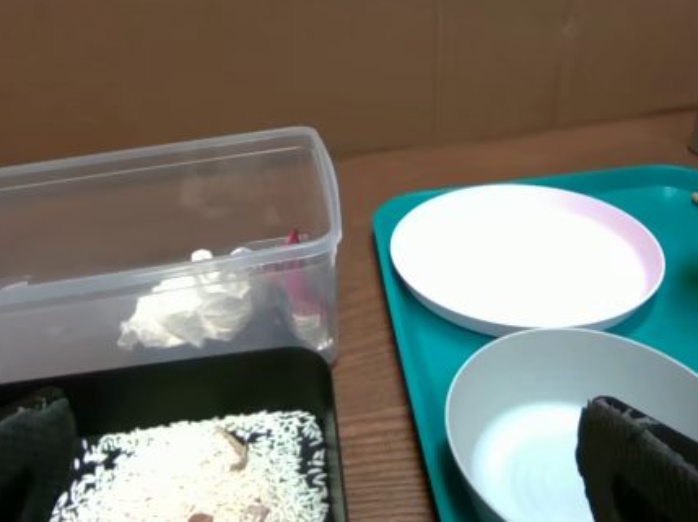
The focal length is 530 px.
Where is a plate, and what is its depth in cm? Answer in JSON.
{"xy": [519, 256], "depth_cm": 39.9}
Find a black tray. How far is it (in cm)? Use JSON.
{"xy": [140, 397], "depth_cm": 28.8}
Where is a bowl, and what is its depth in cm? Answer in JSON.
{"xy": [531, 378], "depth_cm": 27.1}
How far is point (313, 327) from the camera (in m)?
0.305
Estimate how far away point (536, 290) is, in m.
0.363
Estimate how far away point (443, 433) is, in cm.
27.8
